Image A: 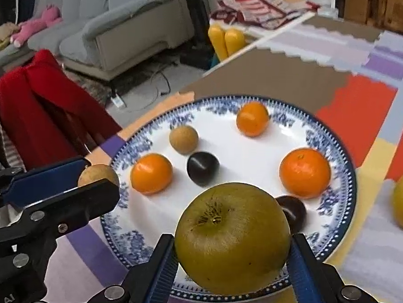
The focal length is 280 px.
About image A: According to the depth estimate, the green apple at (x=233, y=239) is 4.0 inches from the camera.
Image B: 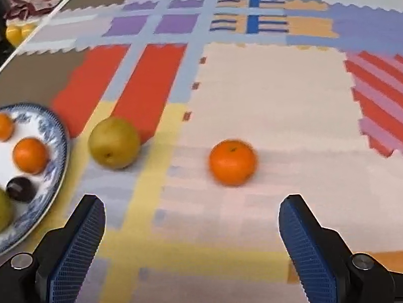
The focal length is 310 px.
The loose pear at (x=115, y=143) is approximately 1.9 inches in width.
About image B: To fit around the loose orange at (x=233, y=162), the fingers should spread 1.7 inches.
